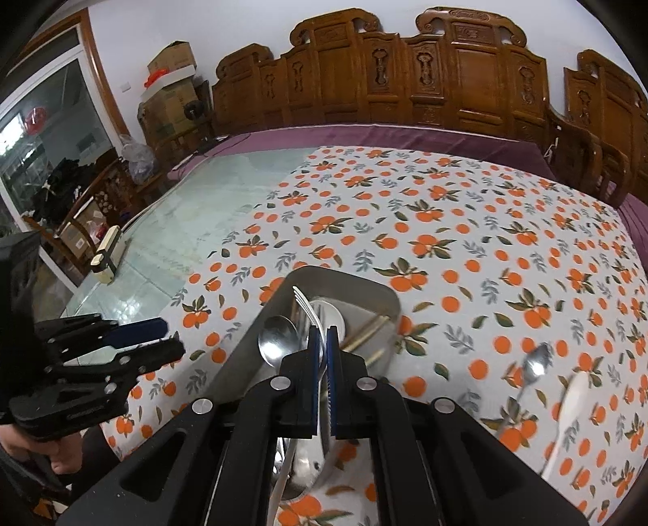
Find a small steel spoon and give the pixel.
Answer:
(534,362)

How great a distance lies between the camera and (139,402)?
23.9cm

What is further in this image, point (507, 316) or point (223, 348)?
point (223, 348)

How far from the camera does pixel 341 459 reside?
17.5 cm

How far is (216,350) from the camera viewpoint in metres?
0.28

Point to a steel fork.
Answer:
(304,304)

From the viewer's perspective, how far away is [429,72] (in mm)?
778

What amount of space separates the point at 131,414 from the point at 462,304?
453mm

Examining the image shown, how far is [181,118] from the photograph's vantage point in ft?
4.47

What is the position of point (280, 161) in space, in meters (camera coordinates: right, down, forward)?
(-0.116, -0.307, 0.629)

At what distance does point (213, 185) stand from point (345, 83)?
3.009 ft

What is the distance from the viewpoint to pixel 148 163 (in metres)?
1.36

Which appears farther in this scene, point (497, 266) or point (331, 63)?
point (331, 63)

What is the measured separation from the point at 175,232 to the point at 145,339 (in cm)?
43.9

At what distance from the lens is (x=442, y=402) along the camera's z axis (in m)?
0.07

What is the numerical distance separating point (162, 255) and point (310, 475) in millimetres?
505

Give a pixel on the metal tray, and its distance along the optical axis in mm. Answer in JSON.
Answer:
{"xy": [378, 291], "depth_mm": 233}

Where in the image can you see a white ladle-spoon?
(569, 409)

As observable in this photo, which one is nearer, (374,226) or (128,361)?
(128,361)

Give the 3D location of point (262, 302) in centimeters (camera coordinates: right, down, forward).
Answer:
(-7.7, 3.8, 31.3)

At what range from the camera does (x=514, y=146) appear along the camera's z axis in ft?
2.28
